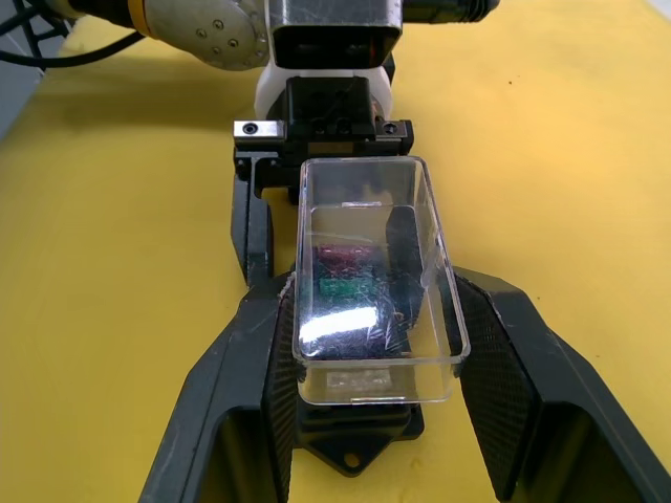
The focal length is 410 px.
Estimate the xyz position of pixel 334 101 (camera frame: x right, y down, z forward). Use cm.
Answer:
(-0.1, -5.9, 17.0)

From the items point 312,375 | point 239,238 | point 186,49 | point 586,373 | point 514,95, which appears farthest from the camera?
point 514,95

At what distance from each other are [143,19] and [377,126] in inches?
5.52

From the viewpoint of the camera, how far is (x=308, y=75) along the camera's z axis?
0.572 feet

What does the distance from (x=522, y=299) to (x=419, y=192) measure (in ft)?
0.161

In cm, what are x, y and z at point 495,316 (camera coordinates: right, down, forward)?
(2.7, 1.3, 7.2)

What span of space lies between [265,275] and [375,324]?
0.229ft

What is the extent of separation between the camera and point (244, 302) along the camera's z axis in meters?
0.080

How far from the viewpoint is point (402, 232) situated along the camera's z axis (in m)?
0.114

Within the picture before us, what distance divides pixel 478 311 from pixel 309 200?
0.055 meters

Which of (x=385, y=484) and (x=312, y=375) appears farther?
(x=385, y=484)

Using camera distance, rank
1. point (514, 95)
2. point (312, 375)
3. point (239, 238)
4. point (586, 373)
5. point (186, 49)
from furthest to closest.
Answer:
point (514, 95)
point (186, 49)
point (239, 238)
point (312, 375)
point (586, 373)

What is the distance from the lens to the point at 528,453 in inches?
2.49

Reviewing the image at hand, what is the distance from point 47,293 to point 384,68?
18.2 cm

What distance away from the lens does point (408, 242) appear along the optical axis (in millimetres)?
111

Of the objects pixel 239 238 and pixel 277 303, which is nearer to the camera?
pixel 277 303

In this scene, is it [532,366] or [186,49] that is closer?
[532,366]

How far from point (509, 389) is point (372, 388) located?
0.101 ft

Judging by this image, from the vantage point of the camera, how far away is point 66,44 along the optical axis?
0.882ft

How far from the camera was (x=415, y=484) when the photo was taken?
136mm

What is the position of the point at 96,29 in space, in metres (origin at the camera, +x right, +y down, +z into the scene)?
(-0.165, -0.147, 0.281)

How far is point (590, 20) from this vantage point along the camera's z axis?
38.8 centimetres

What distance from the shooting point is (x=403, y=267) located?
10.5 cm
